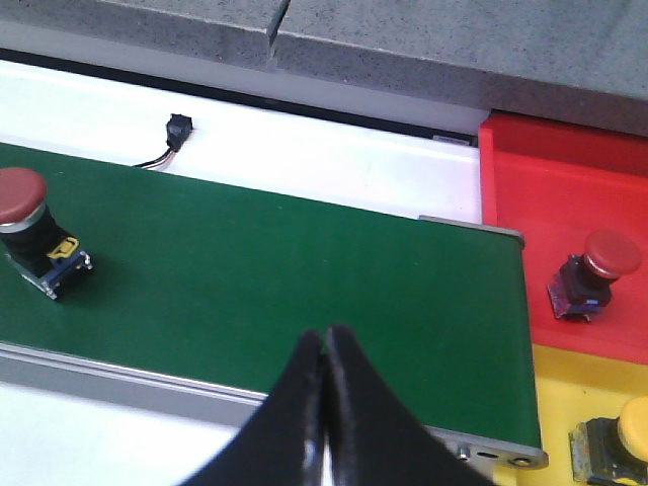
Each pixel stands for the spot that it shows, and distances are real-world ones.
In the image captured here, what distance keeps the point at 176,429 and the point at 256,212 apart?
15.5 centimetres

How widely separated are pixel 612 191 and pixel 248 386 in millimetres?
415

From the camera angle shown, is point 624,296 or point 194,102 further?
point 194,102

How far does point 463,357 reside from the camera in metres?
0.304

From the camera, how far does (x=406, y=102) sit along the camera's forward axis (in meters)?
0.514

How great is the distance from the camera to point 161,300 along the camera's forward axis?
0.310 meters

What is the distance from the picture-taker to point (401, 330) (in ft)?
1.022

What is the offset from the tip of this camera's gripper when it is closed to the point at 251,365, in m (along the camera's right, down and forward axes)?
(-0.043, 0.046, 0.173)

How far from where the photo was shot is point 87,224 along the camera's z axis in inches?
13.35

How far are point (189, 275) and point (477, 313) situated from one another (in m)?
0.187

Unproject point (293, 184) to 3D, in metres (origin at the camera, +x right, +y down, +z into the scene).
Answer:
(-0.026, -0.044, 0.473)

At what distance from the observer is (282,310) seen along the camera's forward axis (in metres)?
0.313

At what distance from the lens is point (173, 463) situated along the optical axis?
1.052 ft

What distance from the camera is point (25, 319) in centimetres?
29.5

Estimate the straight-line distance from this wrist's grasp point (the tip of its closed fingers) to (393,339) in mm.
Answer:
198

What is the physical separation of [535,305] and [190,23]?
0.391 meters

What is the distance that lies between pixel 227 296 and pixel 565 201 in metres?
0.350

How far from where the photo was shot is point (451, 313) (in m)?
0.322

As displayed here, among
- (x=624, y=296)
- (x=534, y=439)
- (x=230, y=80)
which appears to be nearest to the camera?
(x=534, y=439)

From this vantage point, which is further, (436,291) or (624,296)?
(624,296)

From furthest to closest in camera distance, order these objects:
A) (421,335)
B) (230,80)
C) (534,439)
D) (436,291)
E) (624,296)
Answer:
(230,80) → (624,296) → (436,291) → (421,335) → (534,439)

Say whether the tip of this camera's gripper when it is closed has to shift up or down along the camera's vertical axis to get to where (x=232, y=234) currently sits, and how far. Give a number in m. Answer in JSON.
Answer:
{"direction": "up", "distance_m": 0.030}

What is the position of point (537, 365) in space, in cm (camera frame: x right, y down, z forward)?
(15.8, 9.7, 36.6)

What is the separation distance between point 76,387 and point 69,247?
0.317 ft

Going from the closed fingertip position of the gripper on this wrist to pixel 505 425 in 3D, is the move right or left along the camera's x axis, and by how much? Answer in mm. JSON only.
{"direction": "right", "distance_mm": 100}

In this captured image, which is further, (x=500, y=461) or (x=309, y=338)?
(x=500, y=461)

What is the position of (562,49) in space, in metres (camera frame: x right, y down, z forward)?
(0.230, -0.174, 0.480)
